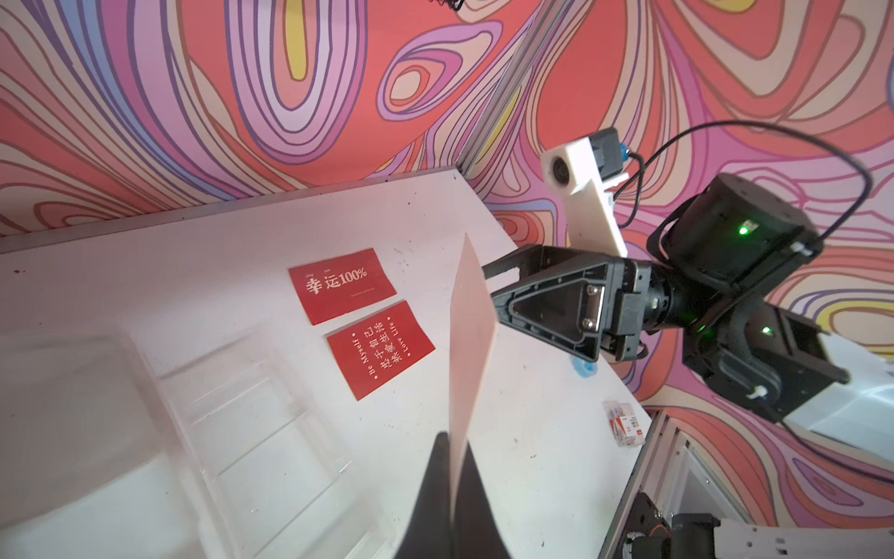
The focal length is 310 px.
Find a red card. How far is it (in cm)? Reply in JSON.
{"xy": [377, 348], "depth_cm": 47.5}
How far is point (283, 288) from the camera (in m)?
0.46
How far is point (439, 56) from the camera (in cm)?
56.0
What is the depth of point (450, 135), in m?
0.76
